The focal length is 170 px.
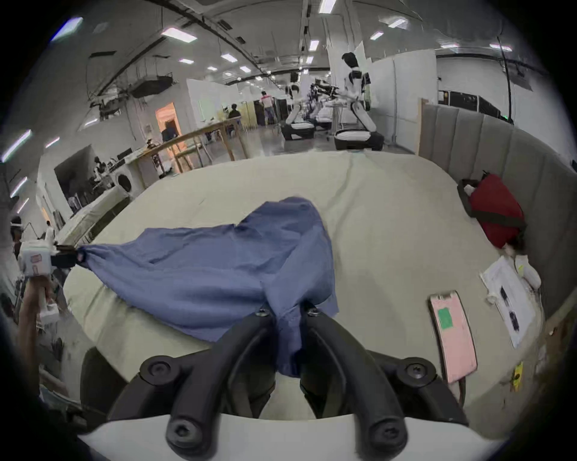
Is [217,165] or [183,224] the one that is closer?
[183,224]

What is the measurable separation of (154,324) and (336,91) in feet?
7.985

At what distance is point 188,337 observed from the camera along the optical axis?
0.737 ft

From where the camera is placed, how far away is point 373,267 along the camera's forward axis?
29.2 centimetres

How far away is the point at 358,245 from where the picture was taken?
1.120 ft

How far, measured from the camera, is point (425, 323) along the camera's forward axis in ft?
0.617

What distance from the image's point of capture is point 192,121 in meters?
4.988

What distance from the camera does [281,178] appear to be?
2.172ft

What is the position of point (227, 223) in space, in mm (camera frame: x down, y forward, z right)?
(-22, 467, -174)

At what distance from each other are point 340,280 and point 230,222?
0.334 metres

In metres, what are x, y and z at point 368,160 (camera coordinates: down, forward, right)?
(-0.345, 0.735, 0.391)

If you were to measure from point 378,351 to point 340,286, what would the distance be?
128 millimetres

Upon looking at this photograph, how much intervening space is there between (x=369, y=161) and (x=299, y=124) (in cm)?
300.7

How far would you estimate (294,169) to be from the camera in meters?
0.728

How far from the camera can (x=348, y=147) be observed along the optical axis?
2.028m

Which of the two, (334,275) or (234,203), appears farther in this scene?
(234,203)

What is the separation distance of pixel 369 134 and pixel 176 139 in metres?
2.393

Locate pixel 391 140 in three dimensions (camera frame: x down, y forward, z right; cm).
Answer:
(-168.3, 250.7, 190.3)

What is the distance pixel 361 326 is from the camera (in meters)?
0.217

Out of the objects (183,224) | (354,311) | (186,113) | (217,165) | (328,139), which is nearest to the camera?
(354,311)

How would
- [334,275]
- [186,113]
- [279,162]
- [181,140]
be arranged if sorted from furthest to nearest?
[186,113] → [181,140] → [279,162] → [334,275]

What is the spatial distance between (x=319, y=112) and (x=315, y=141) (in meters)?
1.538

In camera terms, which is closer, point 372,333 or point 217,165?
point 372,333
